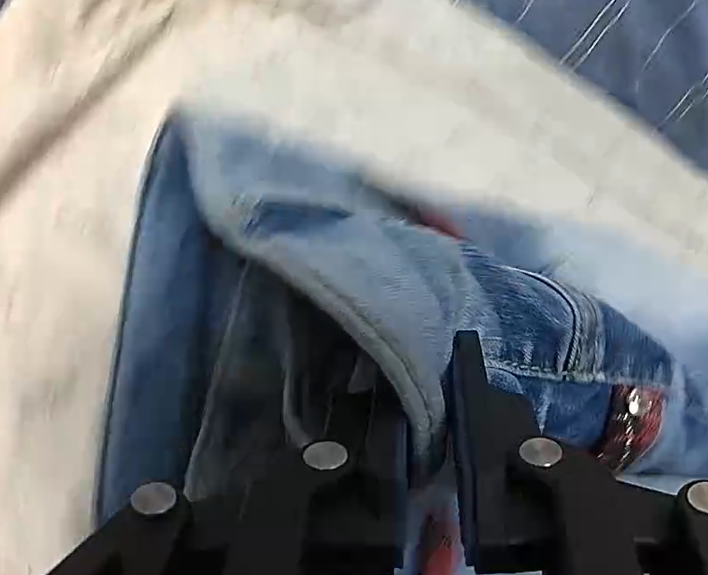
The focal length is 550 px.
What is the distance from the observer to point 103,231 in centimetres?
23.0

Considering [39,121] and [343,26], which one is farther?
[343,26]

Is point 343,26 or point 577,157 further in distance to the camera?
point 577,157

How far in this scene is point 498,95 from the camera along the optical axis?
0.420m

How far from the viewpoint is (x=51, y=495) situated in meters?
0.177

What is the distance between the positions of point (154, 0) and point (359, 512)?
0.318 meters

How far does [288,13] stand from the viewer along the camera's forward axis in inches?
13.99

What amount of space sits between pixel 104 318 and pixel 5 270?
0.049m

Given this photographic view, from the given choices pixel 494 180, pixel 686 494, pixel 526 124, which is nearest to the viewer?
pixel 686 494

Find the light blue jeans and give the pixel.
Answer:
(333, 237)

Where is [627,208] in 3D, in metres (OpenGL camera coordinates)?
(0.239, 0.065, -0.436)

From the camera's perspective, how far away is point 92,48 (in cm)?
24.5

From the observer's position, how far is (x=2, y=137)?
0.667ft

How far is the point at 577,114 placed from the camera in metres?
0.469

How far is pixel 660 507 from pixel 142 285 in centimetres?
19.1

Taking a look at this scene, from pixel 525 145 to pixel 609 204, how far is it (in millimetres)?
94

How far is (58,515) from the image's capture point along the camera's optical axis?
0.176 meters

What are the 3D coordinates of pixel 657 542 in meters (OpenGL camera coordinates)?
(0.040, -0.037, -0.063)
